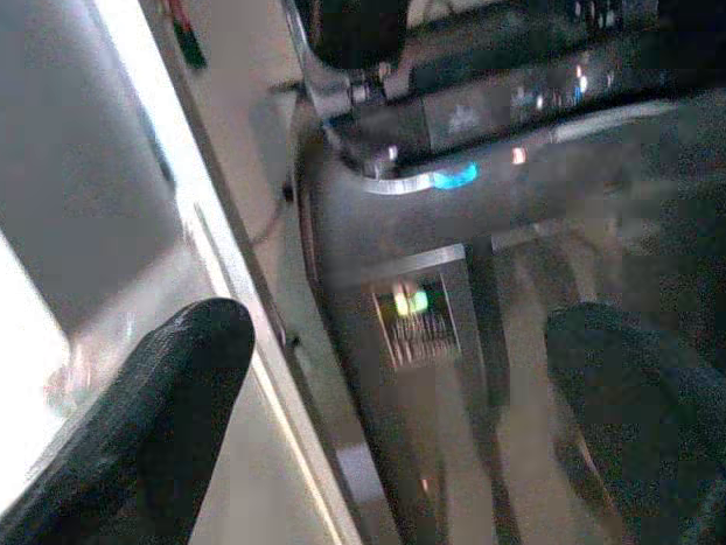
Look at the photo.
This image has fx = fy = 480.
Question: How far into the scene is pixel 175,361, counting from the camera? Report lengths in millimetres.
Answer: Maybe 72 millimetres.

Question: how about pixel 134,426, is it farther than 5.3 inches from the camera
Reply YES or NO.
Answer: NO

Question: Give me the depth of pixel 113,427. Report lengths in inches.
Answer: Somewhere near 2.4 inches.

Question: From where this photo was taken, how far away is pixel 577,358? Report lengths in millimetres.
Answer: About 92 millimetres from the camera.

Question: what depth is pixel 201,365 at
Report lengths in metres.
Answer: Looks like 0.079 metres.

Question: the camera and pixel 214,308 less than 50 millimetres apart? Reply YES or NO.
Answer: NO

